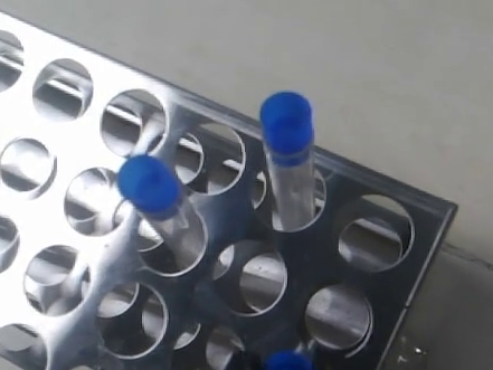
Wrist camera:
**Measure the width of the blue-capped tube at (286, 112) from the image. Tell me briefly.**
Probably around 0.012 m.

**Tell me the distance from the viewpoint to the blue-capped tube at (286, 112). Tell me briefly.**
Close to 0.121 m.

